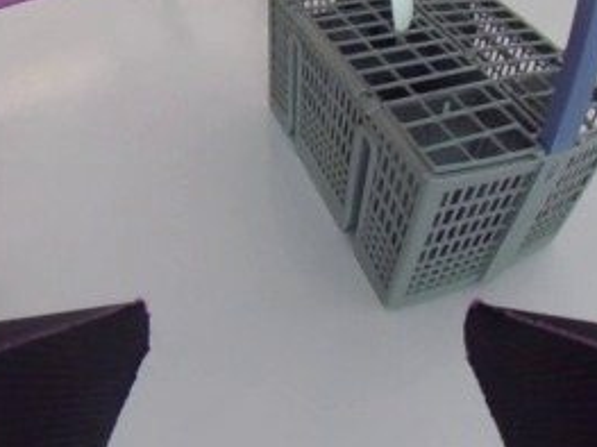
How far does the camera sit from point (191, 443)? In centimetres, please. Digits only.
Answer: 25.0
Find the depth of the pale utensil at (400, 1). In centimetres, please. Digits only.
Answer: 27.0
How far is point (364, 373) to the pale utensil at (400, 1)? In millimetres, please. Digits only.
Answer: 211
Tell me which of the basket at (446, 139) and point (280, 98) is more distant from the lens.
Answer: point (280, 98)
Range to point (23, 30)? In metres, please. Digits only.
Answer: 0.503
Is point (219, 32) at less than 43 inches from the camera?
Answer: yep
